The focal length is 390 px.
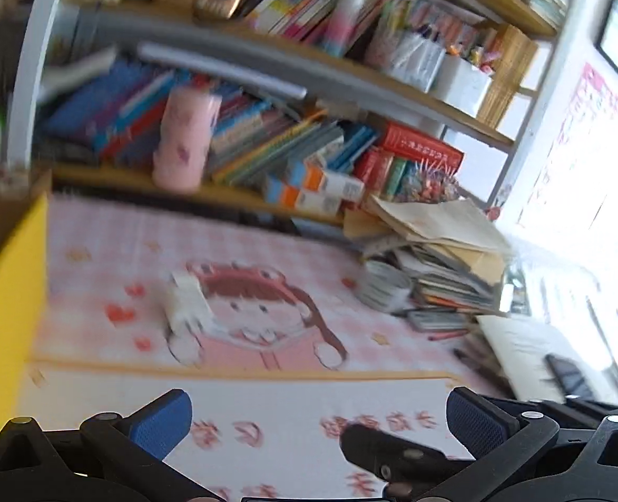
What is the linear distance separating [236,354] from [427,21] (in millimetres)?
728

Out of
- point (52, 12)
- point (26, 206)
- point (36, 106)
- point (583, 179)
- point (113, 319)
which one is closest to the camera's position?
point (26, 206)

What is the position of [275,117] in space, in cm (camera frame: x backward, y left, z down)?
(-70.5, 6.2, -25.1)

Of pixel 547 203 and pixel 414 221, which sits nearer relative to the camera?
pixel 414 221

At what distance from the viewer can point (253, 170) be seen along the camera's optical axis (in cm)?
73.4

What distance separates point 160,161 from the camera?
2.009 feet

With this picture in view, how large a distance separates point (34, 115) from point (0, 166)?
0.10 metres

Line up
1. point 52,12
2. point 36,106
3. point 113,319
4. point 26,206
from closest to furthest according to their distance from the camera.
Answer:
point 26,206 < point 113,319 < point 52,12 < point 36,106

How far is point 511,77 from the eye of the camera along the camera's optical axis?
2.426 ft

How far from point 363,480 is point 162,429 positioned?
0.819 ft

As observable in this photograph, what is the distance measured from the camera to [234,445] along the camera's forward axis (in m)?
0.28

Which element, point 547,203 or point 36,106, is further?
point 547,203

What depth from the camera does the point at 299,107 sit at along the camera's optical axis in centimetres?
72.1

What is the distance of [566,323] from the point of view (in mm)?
1088

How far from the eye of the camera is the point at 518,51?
0.71 metres

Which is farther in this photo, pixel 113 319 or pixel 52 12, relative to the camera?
pixel 52 12

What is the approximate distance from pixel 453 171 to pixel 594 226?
1.06 m

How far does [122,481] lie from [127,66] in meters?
0.70

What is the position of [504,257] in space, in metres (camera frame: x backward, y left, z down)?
(-0.670, -0.364, 0.005)

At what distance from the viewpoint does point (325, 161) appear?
0.77 m

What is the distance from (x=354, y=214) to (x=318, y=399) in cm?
48.2

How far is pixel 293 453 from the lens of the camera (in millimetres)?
295

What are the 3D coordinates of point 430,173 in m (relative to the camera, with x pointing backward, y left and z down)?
(-0.798, -0.254, -0.169)
